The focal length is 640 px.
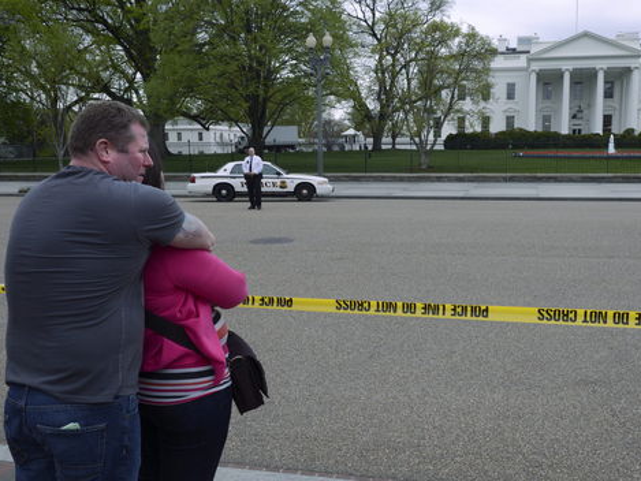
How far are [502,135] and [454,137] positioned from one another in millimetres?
4275

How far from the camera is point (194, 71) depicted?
28510mm

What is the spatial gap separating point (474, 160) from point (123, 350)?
3843cm

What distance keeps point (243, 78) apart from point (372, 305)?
1017 inches

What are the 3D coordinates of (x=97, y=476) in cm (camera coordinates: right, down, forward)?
(-69, 73, 203)

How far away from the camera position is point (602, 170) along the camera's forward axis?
30.6 meters

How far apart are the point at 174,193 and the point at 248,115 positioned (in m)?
11.4

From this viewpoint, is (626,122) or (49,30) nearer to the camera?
(49,30)

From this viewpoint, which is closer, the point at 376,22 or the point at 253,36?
the point at 253,36

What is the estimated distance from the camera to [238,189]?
832 inches

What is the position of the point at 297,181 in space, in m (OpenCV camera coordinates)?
(-0.74, -1.93, 20.79)

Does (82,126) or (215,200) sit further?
(215,200)

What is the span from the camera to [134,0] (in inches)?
1487

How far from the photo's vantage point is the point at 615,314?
4.45m

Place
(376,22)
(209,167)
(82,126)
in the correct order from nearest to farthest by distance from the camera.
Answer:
(82,126), (209,167), (376,22)

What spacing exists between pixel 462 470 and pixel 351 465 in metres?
0.61

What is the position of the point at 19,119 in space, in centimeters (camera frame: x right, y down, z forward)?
(-2507, -1012, 5508)

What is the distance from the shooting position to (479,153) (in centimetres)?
4680

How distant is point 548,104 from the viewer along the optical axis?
77214 mm

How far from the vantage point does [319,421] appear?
4.09 metres

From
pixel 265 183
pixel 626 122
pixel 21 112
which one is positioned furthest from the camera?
pixel 626 122

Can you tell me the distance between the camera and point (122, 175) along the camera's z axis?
2130 mm

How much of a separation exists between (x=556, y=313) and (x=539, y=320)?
248mm
